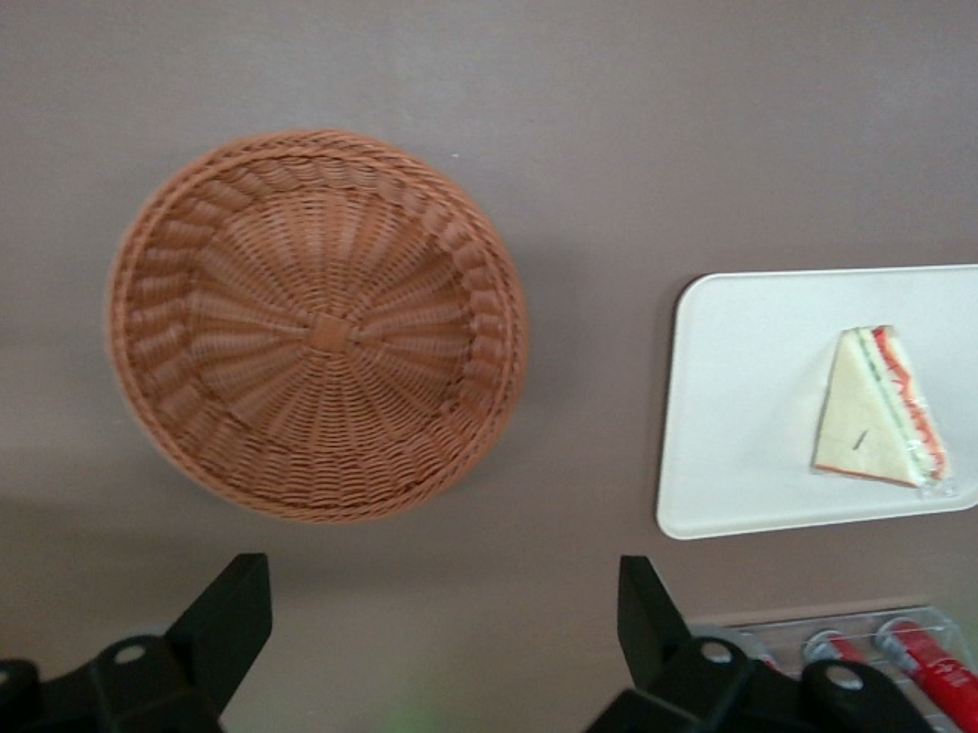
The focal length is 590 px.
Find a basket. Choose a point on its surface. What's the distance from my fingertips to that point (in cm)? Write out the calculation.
Where the fingertips would meet: at (449, 564), depth: about 16.3 cm
Basket: at (317, 312), depth: about 45.9 cm
Ahead = object depth - fingertip depth = 45.9 - 16.3 = 29.6 cm
Right of the fingertips: about -12.4 cm
Down from the fingertips: about -10.1 cm
Straight-line distance = sqrt(ahead^2 + right^2 + down^2) = sqrt(29.6^2 + (-12.4)^2 + (-10.1)^2) = 33.6 cm
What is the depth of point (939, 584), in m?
0.679
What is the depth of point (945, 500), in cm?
63.6
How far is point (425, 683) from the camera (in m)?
0.615
